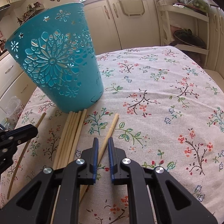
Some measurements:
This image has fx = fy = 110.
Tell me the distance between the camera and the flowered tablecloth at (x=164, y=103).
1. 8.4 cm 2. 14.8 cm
2.

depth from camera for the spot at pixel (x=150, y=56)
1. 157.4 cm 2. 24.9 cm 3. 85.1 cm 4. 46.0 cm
2.

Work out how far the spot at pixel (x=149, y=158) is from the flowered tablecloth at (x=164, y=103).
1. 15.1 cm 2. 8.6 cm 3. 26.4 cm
2.

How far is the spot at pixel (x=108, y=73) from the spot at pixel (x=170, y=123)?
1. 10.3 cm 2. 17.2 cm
2.

